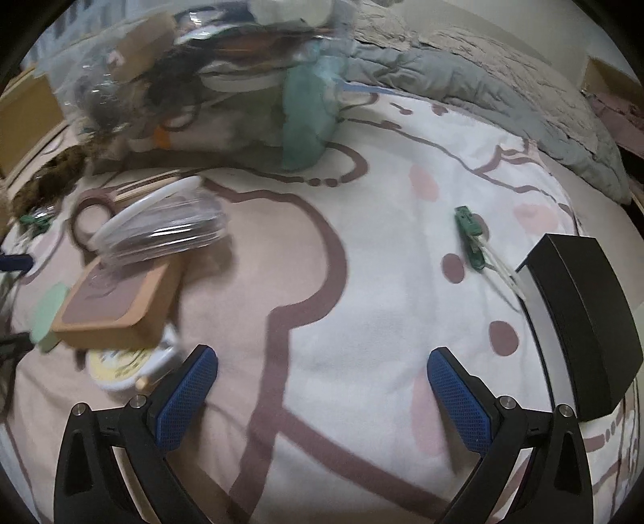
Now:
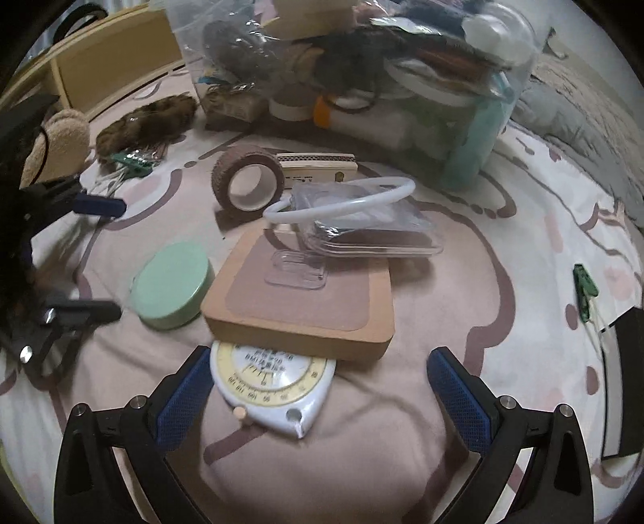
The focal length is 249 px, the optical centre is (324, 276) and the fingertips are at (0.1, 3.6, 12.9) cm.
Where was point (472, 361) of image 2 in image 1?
[275, 345]
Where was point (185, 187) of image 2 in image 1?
[68, 234]
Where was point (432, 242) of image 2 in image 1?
[210, 230]
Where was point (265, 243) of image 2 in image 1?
[96, 268]
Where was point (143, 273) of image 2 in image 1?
[36, 311]
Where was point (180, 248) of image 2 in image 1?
[58, 287]
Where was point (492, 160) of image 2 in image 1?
[350, 129]
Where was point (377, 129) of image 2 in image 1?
[207, 137]
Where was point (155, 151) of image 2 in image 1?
[52, 205]
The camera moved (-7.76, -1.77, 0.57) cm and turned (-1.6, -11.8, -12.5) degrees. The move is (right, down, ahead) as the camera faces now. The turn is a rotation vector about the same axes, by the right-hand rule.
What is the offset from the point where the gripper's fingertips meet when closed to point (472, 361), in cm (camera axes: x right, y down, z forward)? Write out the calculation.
Same point in image 1: (275, 345)
Lens distortion: too large to triangulate
Estimated depth ≈ 10.2 cm
Right of the camera ≈ 7.3 cm
Down from the camera ≈ 4.2 cm
Offset = (right, down, depth) - fingertips = (7.3, 4.2, 10.2) - (0.1, 3.6, 12.9) = (7.2, 0.6, -2.7) cm
Is that point where the fingertips would close? no
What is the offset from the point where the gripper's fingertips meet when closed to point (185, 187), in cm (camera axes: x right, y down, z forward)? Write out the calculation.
Same point in image 1: (68, 234)
Lens distortion: too large to triangulate
Estimated depth ≈ 16.7 cm
Right of the camera ≈ -11.1 cm
Down from the camera ≈ -7.2 cm
Offset = (right, down, depth) - fingertips = (-11.1, -7.2, 16.7) - (0.1, 3.6, 12.9) = (-11.2, -10.8, 3.8) cm
Is that point where the fingertips would close? no
